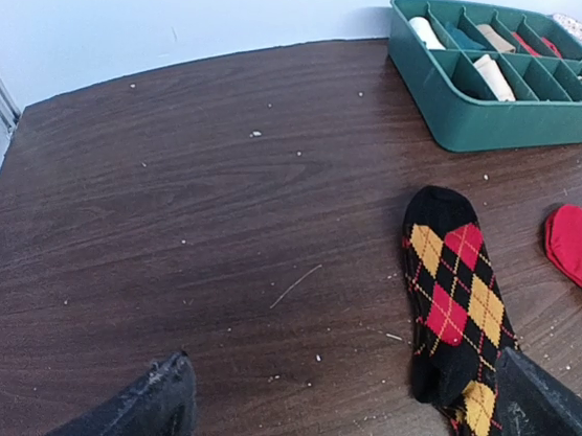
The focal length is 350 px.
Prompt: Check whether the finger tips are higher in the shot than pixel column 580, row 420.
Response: Yes.

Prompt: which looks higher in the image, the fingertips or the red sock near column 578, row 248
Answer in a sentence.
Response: In the image, the red sock near column 578, row 248 appears higher than the fingertips.

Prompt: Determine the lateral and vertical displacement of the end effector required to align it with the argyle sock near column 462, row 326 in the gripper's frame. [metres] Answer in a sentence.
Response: The alignment correction needed for the argyle sock near column 462, row 326 in the gripper's own frame is 0.091 m right and 0.114 m down.

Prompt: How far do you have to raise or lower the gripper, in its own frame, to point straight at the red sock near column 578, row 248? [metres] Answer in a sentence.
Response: In the tool frame, the vertical correction needed to align with the red sock near column 578, row 248 is 0.091 m down.

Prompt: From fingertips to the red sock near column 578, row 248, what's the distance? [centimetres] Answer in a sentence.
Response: From the fingertips, the distance to the red sock near column 578, row 248 comes to 32.0 cm.

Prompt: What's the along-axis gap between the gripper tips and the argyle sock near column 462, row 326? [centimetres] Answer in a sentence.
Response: The fingertips would draw even with the argyle sock near column 462, row 326 after a forward move of 12.5 cm.

